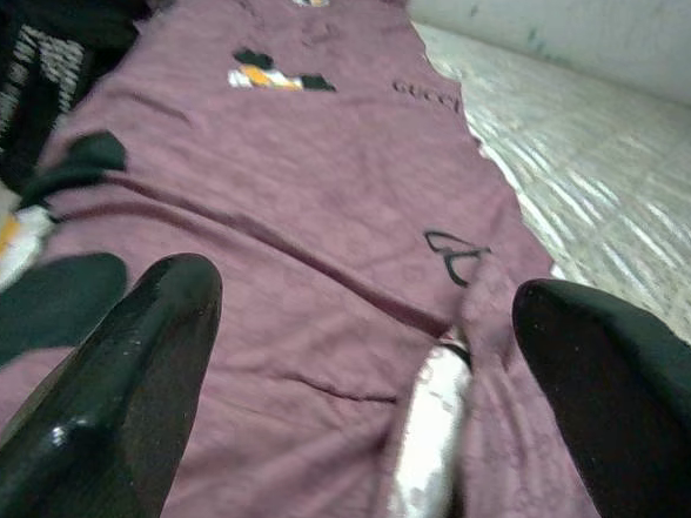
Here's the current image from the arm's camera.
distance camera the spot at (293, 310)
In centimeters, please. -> Roughly 26.7 centimeters.
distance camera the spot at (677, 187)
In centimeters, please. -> Roughly 77.2 centimeters.
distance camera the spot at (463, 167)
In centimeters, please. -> Roughly 51.8 centimeters.
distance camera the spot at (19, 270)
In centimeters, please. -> Roughly 27.2 centimeters.
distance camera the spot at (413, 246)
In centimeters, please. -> Roughly 36.4 centimeters.
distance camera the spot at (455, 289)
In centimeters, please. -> Roughly 32.5 centimeters.
